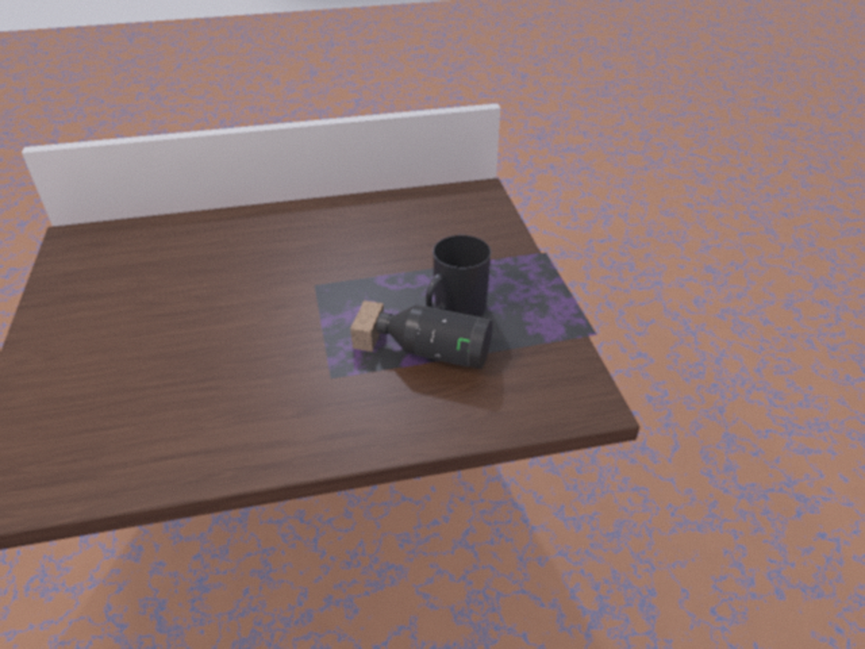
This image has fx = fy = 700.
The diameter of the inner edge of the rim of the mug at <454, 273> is 8.1 centimeters.
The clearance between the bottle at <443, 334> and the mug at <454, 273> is 0.6 centimeters.
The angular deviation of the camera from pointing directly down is 49 degrees.
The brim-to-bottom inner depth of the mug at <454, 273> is 9.7 centimeters.
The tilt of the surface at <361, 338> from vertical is 0 degrees.
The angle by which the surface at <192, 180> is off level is 90 degrees.
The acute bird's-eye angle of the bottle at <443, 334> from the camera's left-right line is 18 degrees.
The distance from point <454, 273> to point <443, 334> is 10.0 centimeters.
